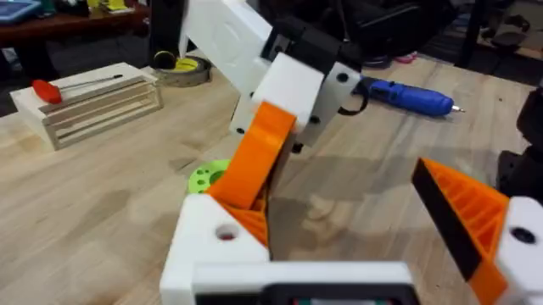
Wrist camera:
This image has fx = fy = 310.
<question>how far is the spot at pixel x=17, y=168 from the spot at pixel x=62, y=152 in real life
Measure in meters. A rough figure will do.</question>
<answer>0.05</answer>
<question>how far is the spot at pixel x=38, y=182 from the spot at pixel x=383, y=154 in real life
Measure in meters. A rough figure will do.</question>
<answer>0.48</answer>
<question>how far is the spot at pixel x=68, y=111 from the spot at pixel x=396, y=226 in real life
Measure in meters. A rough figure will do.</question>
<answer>0.47</answer>
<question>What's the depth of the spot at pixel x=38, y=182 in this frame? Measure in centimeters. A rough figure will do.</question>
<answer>39</answer>
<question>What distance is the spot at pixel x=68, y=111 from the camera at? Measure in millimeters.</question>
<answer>445</answer>
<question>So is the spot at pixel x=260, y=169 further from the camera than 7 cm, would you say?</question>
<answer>yes</answer>
